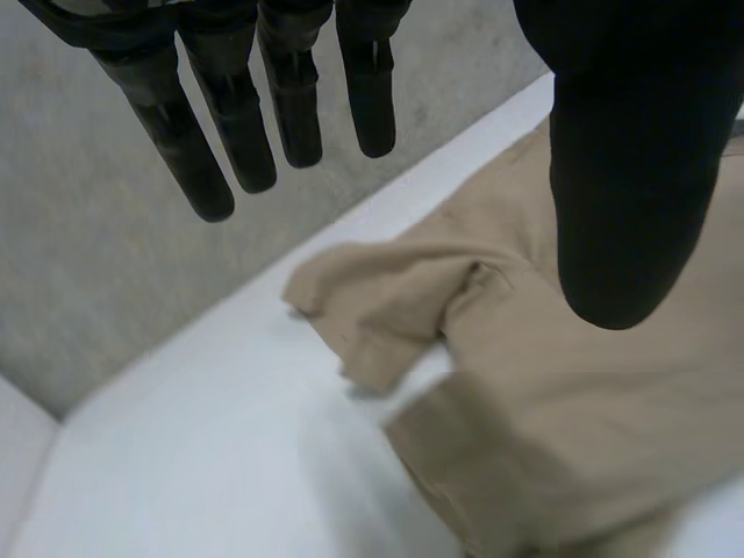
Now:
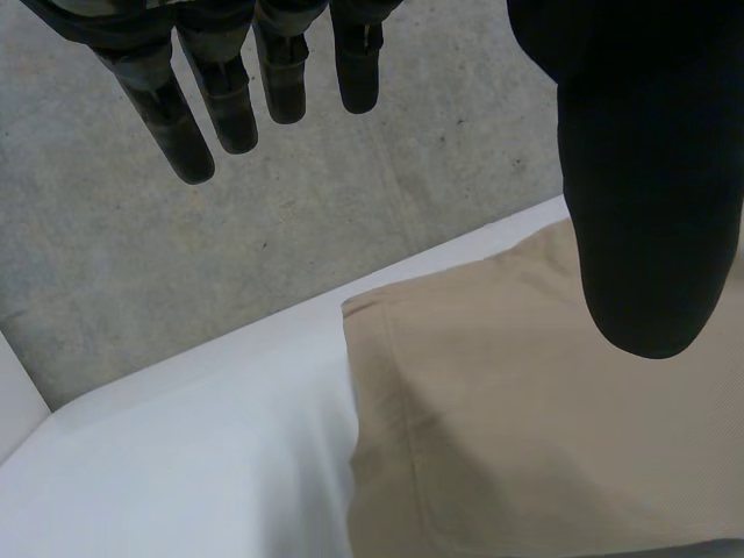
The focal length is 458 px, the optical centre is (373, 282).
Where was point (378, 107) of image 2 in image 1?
hidden
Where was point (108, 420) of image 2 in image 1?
[124, 417]
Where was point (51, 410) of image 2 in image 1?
[59, 422]
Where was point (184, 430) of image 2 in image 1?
[198, 410]
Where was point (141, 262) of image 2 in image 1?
[102, 275]
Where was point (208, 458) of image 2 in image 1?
[228, 426]
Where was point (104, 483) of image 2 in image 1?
[150, 464]
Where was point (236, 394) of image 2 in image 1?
[230, 372]
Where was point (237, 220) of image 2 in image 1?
[180, 217]
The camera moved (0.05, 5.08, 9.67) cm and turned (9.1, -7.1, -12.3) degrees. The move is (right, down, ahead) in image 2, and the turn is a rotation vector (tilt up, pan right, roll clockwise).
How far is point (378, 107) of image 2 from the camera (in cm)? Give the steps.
In image 1: hidden, so can't triangulate
Depth by eye: about 66.6 cm
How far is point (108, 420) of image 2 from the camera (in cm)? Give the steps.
In image 1: (124, 417)
Lens distortion: small
With the camera's turn undone = (124, 417) rotated by (-9.1, 7.1, 12.3) degrees = (153, 438)
Disparity in x = 153 - 108 = 45 px
Pixels from centre = 153 - 373 = -220 px
Depth = (focal length * move right - pixels from centre * move ahead) / disparity = (458 * 0.05 - (-220) * 9.67) / 45 = (22.9 - (-2127.4)) / 45 = 2150.3 / 45 = 47.8 cm
